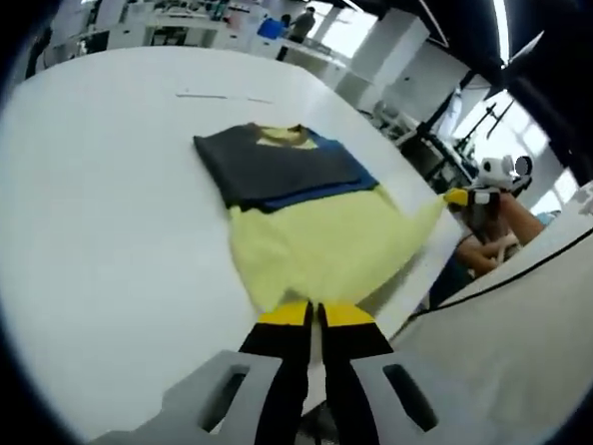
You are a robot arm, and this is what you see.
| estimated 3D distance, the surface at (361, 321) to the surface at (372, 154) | 56.8 centimeters. |
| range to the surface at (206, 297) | 18.5 centimeters. |
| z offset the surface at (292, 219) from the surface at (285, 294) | 7.1 centimeters. |
